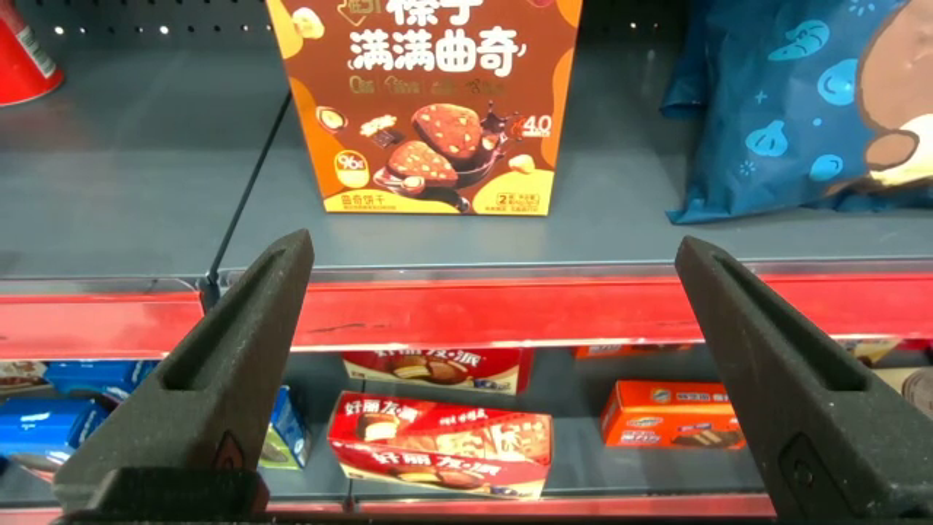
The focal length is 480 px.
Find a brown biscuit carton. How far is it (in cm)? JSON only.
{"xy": [430, 101], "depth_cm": 23.1}
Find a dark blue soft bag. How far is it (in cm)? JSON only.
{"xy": [817, 101], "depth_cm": 23.0}
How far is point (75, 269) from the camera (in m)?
0.271
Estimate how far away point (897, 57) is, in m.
0.213
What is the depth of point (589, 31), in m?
0.456
